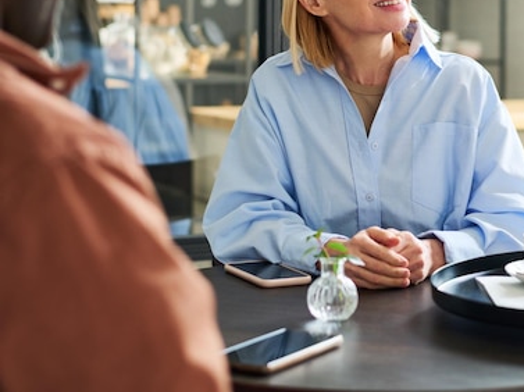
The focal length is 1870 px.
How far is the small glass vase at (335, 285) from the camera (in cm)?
252.5
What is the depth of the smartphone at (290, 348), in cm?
235.9
